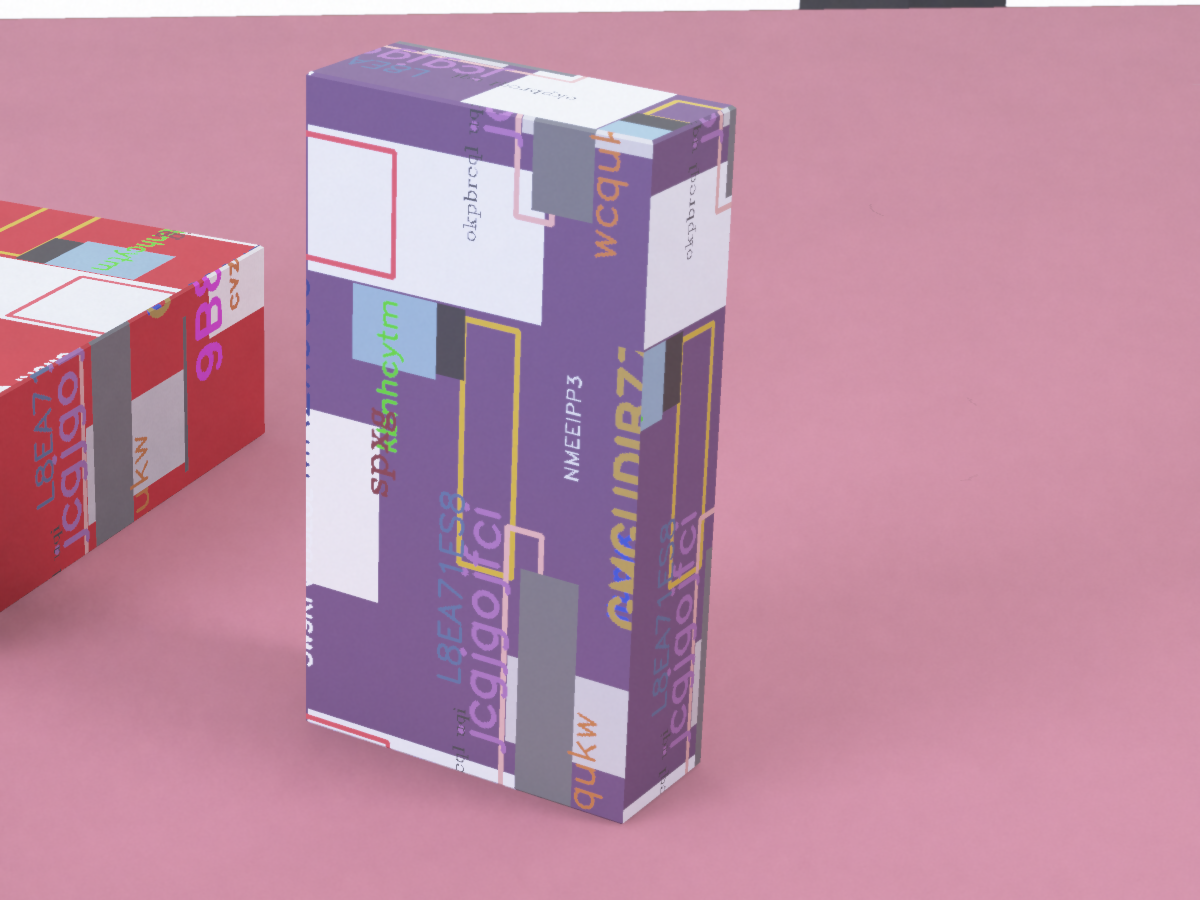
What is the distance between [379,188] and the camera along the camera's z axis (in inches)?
27.42

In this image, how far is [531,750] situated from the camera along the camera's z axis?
0.724 metres

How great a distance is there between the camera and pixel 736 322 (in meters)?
1.054

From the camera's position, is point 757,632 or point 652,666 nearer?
point 652,666

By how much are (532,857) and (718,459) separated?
0.256 metres

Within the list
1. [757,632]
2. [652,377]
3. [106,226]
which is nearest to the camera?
[652,377]

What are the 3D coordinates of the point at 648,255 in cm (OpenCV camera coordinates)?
(1.1, -4.3, 66.4)

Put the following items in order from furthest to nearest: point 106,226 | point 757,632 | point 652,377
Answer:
point 106,226, point 757,632, point 652,377

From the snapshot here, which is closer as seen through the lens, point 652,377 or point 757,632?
point 652,377

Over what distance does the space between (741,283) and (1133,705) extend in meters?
0.343

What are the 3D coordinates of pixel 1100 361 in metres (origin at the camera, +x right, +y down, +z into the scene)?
(0.171, -0.030, 1.030)

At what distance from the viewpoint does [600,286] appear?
673mm

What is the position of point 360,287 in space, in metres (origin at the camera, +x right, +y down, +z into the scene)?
(-0.056, -0.038, 0.708)

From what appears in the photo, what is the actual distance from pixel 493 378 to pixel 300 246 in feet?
1.414

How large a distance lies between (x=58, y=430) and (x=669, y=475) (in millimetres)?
208

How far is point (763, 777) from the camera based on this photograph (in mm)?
743

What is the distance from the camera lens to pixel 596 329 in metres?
0.677

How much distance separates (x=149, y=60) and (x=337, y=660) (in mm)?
659

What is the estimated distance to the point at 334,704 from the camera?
753 mm

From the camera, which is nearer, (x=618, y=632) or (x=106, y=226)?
(x=618, y=632)

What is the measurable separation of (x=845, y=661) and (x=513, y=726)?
0.387 feet

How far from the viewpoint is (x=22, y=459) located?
80.9cm

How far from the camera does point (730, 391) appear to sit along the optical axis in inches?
38.99
